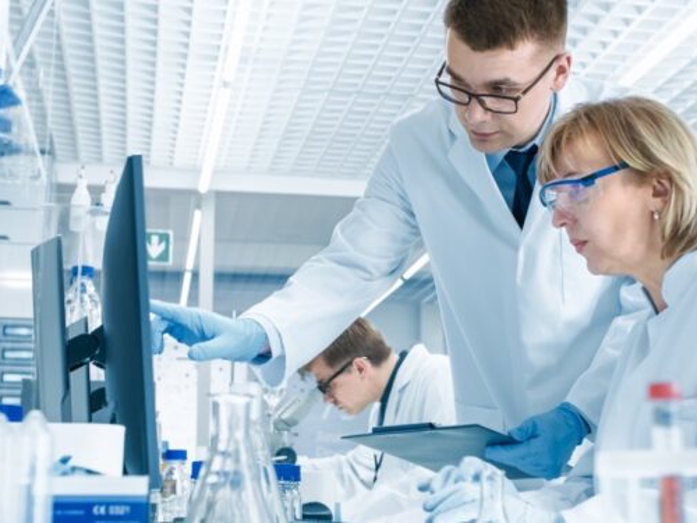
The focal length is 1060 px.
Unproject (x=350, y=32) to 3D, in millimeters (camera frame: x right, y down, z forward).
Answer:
(9, -944, 4375)

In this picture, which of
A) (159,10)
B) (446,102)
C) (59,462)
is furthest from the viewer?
(159,10)

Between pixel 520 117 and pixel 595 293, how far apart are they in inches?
14.7

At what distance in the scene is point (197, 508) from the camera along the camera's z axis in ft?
3.25

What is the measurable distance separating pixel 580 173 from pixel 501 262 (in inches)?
18.3

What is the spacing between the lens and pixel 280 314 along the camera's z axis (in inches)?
79.6

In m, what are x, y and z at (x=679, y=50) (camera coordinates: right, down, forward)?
(1.44, -0.92, 4.56)

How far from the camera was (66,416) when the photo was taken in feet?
4.65

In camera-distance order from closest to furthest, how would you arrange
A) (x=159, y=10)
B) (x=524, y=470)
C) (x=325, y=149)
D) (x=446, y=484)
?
(x=446, y=484) → (x=524, y=470) → (x=159, y=10) → (x=325, y=149)

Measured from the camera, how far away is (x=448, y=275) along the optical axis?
7.03 feet

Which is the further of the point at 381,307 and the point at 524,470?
the point at 381,307

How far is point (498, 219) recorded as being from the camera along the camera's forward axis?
6.77ft

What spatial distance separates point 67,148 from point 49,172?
1097mm

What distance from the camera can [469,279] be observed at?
6.92ft

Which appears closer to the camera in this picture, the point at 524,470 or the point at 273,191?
the point at 524,470

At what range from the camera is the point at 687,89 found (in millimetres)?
4970

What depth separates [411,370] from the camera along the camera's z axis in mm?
3818

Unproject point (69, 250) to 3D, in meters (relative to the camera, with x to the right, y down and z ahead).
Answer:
(-0.52, -0.02, 2.00)

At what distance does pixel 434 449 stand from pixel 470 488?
415 mm

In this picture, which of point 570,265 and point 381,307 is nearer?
point 570,265

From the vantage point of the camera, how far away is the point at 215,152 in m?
5.75

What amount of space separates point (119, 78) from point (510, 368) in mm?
3348

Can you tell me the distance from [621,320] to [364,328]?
1.98 m
